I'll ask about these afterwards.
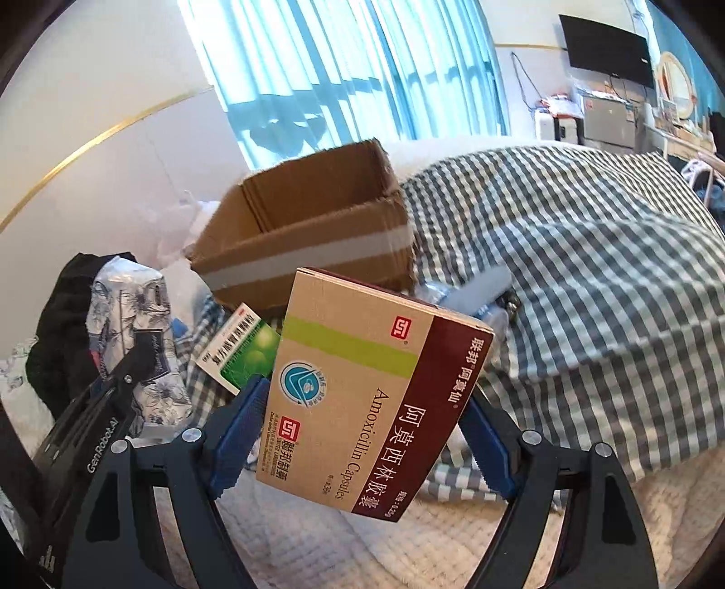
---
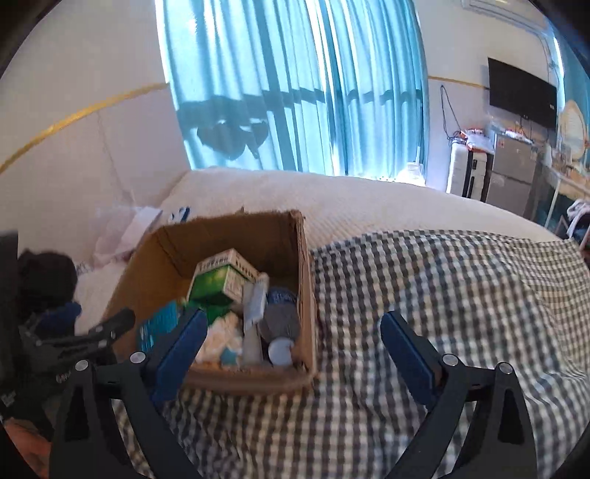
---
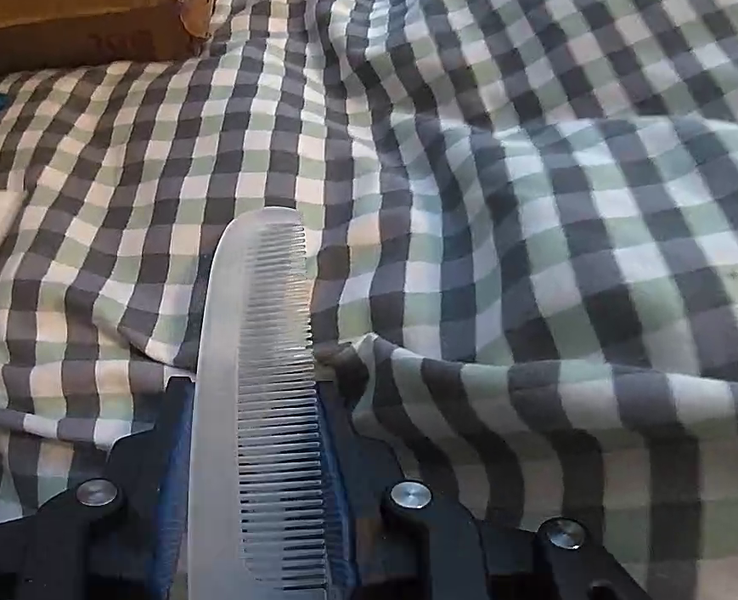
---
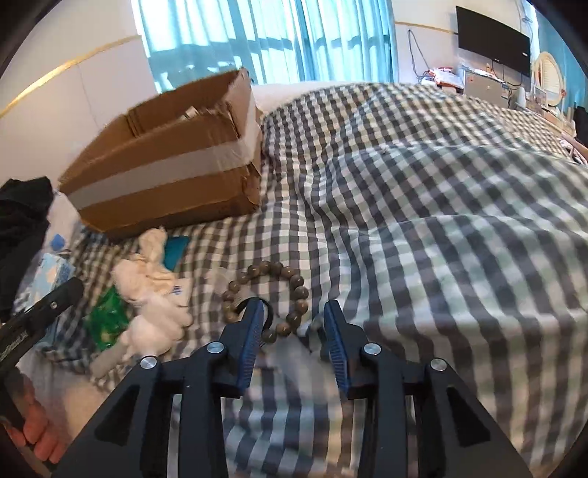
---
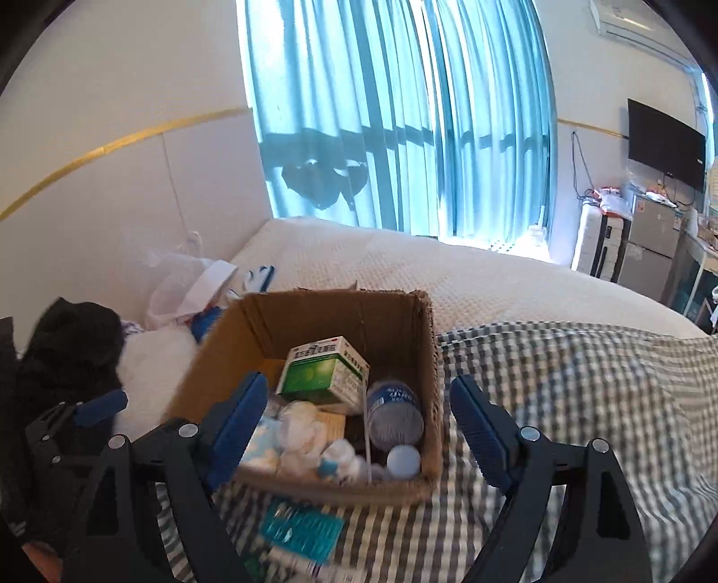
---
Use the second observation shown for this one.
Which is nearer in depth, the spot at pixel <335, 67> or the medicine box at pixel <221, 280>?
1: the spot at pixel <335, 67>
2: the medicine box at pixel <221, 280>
2: the medicine box at pixel <221, 280>
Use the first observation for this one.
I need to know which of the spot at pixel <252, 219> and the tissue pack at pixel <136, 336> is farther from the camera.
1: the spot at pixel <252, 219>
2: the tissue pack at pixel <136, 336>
1: the spot at pixel <252, 219>
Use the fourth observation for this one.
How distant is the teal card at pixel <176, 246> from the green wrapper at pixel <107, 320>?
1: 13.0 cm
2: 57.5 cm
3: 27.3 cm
1: 13.0 cm
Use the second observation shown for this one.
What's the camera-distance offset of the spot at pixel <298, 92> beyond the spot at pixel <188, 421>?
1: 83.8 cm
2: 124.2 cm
2: 124.2 cm
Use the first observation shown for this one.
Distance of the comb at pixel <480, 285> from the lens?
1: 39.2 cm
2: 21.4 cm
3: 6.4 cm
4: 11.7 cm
2: 21.4 cm
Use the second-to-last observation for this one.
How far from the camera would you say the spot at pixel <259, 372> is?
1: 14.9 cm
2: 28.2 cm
1: 14.9 cm
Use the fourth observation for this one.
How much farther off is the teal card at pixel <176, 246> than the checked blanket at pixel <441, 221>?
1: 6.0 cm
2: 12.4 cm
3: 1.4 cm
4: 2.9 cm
2: 12.4 cm
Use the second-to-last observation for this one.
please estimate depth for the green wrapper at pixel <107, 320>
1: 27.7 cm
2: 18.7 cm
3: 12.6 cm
2: 18.7 cm
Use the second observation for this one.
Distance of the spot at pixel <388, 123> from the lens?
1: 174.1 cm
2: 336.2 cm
1: 174.1 cm
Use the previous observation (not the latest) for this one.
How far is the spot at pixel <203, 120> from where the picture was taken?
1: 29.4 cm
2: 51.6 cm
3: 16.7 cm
3: 16.7 cm
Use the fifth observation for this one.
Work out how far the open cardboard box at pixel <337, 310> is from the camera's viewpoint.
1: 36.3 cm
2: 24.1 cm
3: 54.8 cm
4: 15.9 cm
1: 36.3 cm
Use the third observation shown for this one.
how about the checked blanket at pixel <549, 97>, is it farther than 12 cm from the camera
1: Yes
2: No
1: Yes
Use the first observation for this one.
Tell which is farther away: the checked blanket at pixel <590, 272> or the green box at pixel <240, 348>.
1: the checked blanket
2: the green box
2: the green box
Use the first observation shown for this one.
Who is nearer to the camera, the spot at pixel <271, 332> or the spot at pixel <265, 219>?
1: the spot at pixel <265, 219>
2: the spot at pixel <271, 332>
2: the spot at pixel <271, 332>
